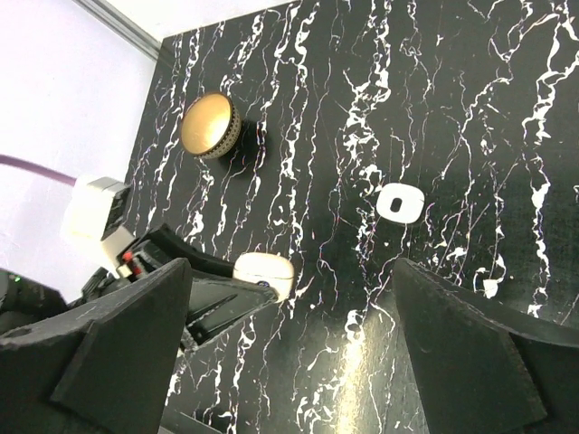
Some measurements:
The spot at pixel <191, 341> is how far from the camera? In inches, please. Digits only.
=> 11.5
Of the spot at pixel <473, 329> and the spot at pixel <555, 110>, which lies nearer to the camera?
=> spot at pixel <473, 329>
Does the spot at pixel <65, 276> appear deeper in the image than the spot at pixel <456, 105>?
=> yes
The spot at pixel <144, 69> — depth? In inches, please. Digits only.
=> 31.4
Range to the spot at pixel <237, 334>? In inches, please. Digits only.
=> 20.2
What's the spatial distance between the spot at pixel <65, 276> and the spot at pixel <473, 329>? In inches, please. Digits only.
=> 30.6
Work out how far the spot at pixel <191, 341> is from the spot at pixel <144, 69>. In inches, please. Digits only.
=> 28.3
